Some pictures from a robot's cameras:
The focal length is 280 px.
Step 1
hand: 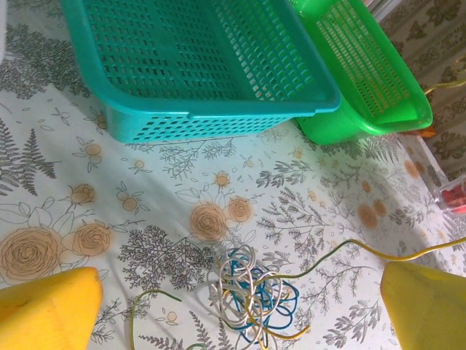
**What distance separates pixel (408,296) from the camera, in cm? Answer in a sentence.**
It's 8.0 cm away.

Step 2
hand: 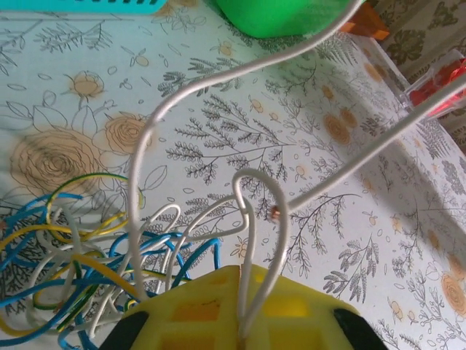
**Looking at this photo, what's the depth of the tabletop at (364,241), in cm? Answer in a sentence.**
The depth is 24.1 cm.

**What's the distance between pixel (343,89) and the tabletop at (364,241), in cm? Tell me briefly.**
Estimated: 20.7 cm.

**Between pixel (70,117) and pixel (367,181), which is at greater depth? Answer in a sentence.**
It would be pixel (367,181).

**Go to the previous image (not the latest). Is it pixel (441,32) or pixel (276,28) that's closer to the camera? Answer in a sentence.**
Pixel (276,28) is nearer the lens.

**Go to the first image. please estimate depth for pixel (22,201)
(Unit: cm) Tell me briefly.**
Depth: 21.5 cm.

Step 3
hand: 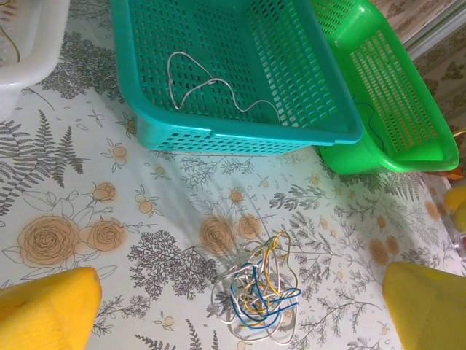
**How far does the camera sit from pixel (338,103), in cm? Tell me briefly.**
About 33.5 cm from the camera.

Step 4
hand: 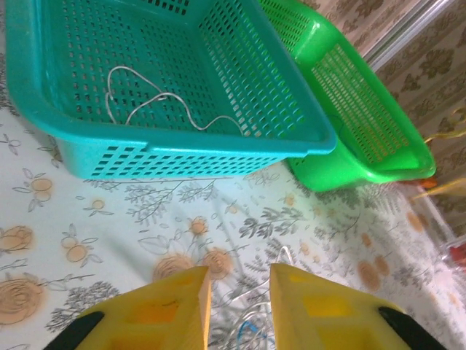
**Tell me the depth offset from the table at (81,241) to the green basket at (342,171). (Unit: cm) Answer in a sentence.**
It's 11.4 cm farther away.

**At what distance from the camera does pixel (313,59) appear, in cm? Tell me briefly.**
Depth: 59.2 cm.

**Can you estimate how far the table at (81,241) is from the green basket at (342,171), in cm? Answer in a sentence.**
That's roughly 26.9 cm.

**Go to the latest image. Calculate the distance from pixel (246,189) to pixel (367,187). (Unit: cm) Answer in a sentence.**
It comes to 26.7 cm.

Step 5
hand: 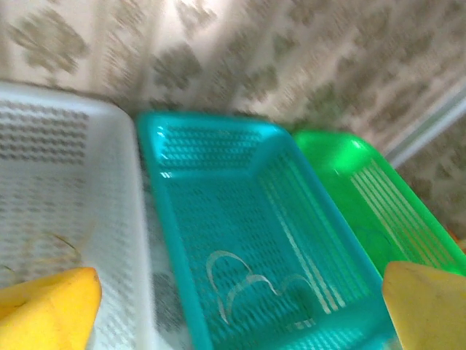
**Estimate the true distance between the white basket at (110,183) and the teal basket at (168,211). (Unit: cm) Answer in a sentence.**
That's roughly 9.0 cm.

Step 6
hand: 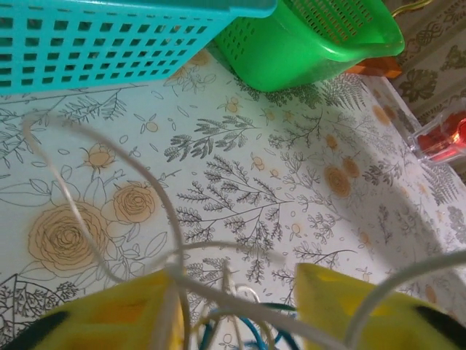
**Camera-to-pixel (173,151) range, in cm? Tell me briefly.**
Around 22.0 cm.

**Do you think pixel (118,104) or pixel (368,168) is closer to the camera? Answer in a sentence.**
Pixel (118,104) is closest.

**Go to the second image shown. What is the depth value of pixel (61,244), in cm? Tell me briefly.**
12.6 cm.

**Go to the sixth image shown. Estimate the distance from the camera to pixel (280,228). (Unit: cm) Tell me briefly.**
Somewhere near 24.1 cm.

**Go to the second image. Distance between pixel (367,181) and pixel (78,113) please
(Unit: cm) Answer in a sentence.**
I get 26.2 cm.

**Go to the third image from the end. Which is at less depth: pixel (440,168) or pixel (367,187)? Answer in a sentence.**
Pixel (367,187) is nearer the lens.

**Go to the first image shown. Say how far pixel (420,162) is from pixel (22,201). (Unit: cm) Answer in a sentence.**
I'd say 67.2 cm.

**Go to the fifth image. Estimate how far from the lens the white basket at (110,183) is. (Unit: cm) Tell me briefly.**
About 33.2 cm from the camera.

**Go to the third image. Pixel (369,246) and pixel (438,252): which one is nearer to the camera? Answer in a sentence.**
It's pixel (369,246).

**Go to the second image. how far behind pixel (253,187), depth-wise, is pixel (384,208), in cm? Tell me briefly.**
Looks like 8.1 cm.

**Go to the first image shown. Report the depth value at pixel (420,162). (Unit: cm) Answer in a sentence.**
It's roughly 59.1 cm from the lens.

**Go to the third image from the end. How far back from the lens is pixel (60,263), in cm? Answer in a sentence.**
The camera is 19.6 cm from pixel (60,263).

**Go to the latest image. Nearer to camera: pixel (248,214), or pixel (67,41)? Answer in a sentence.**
Pixel (67,41) is nearer the lens.

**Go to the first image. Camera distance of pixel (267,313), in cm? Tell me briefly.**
25.9 cm.

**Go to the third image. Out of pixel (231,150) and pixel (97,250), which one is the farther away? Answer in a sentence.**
That's pixel (231,150).

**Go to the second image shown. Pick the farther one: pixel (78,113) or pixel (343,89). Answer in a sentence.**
Pixel (343,89) is more distant.

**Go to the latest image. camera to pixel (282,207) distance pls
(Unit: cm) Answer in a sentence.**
Its depth is about 25.3 cm.

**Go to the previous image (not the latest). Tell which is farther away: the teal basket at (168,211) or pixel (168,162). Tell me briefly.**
Probably pixel (168,162).

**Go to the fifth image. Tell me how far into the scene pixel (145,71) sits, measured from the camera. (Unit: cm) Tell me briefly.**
Roughly 36.4 cm from the viewpoint.

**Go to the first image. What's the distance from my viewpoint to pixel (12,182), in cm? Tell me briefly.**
Somewhere near 21.7 cm.

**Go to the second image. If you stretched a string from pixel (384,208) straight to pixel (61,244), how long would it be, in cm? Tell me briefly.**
Looks like 27.8 cm.

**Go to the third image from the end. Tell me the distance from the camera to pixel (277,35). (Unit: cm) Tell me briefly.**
Approximately 34.5 cm.

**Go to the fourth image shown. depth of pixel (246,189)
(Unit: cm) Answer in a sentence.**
It's about 33.0 cm away.

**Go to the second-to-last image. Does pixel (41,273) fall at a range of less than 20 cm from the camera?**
No.

